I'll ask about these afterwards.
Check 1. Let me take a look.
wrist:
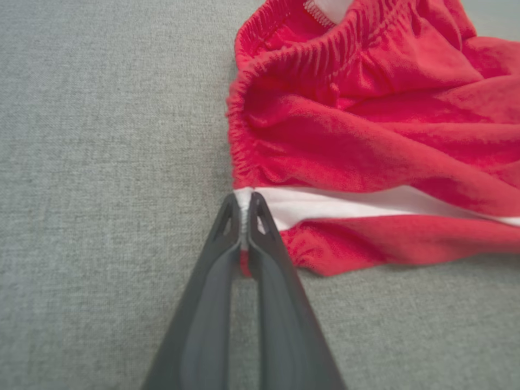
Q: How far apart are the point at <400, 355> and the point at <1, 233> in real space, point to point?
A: 15.1 cm
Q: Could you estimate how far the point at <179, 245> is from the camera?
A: 9.8 cm
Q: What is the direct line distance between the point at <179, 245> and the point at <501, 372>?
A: 13.3 cm
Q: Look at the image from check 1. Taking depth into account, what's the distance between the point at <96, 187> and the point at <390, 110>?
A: 14.2 cm
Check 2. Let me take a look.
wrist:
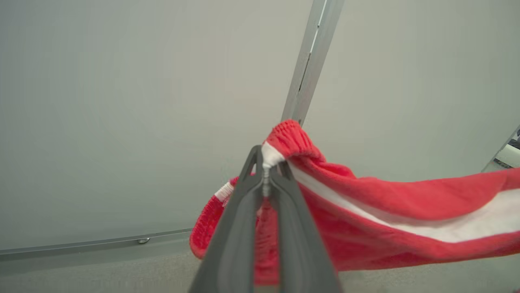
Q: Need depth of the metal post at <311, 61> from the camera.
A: 49.3 cm
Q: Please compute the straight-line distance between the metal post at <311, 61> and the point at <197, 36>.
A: 27.5 cm
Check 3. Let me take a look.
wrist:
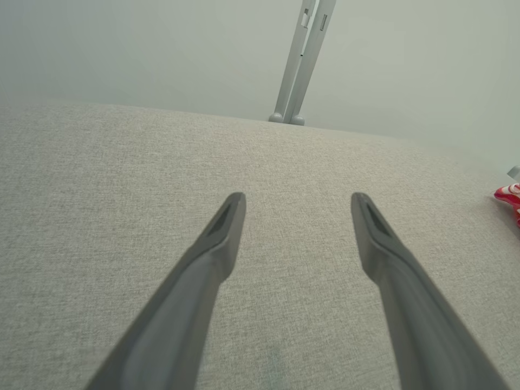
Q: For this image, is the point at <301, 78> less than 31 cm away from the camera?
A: No
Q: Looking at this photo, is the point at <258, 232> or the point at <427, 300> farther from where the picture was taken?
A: The point at <258, 232>
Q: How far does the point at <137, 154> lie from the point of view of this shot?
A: 27.4 cm
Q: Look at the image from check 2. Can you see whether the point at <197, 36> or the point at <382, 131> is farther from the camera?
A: The point at <382, 131>
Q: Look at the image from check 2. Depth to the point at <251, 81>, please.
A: 47.0 cm
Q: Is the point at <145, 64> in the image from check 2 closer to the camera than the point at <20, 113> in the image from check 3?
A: No
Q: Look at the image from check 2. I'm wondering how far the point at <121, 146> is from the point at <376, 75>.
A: 70.4 cm
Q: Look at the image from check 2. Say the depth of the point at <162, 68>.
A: 40.1 cm
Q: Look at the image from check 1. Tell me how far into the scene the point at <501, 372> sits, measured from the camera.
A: 10.5 cm
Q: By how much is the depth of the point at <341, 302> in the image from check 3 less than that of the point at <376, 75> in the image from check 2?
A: 36.7 cm
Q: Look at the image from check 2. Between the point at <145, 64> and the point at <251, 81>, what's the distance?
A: 22.4 cm
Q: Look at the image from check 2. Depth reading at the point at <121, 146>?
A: 46.4 cm
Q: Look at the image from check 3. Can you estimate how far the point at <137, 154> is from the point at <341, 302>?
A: 23.4 cm
